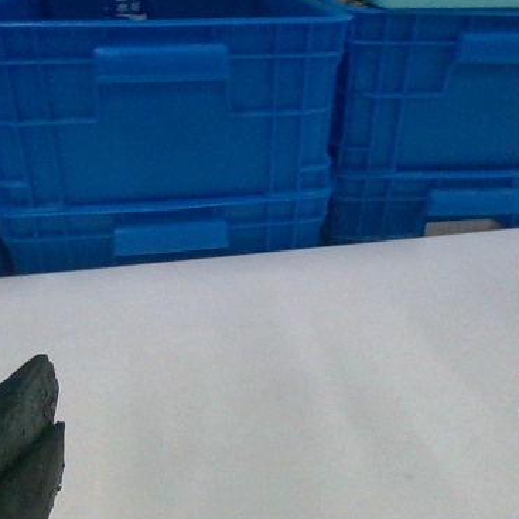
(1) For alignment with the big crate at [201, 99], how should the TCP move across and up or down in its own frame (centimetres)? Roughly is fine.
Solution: 5 to the left, 7 down
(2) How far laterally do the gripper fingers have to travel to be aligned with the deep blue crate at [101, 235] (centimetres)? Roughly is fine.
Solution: 14 to the left
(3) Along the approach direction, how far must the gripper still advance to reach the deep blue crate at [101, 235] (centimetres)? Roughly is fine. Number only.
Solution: 38
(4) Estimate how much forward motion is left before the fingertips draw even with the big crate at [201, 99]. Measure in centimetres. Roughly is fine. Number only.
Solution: 40
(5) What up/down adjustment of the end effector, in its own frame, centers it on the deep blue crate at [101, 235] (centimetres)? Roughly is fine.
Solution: 19 down
